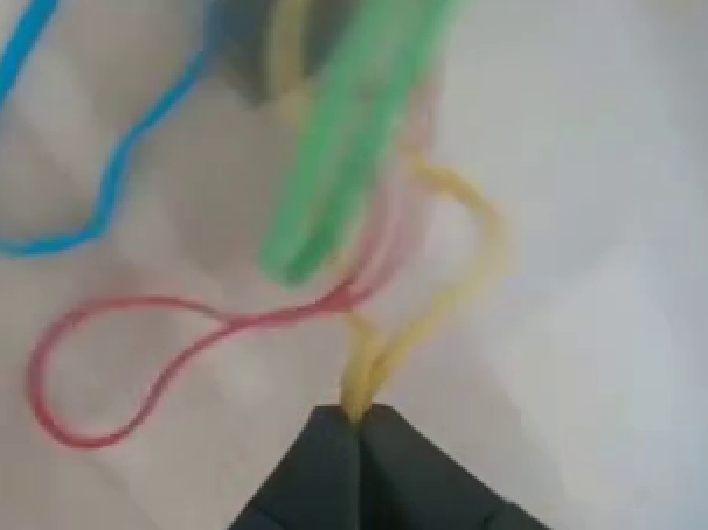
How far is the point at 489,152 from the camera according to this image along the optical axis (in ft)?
0.618

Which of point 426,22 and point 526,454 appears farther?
point 526,454

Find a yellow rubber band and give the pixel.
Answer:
(428, 288)

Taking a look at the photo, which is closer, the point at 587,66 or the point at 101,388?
the point at 101,388

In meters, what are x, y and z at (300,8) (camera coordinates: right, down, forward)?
(-0.012, -0.055, 0.166)

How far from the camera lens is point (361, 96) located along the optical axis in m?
0.175

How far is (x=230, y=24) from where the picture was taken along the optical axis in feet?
0.533

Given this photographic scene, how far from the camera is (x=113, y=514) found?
0.578 ft

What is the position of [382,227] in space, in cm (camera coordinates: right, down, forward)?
(0.6, -0.9, 18.4)

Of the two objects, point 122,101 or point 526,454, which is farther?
point 526,454

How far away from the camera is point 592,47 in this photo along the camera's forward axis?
0.629ft

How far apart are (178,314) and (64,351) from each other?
27 mm

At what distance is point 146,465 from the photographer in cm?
17.6

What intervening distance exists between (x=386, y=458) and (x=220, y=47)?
0.107 m

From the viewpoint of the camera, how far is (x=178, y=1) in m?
0.158

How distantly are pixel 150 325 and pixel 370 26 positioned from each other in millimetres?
82

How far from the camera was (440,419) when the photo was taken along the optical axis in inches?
7.89

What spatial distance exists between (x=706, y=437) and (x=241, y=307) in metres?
0.145
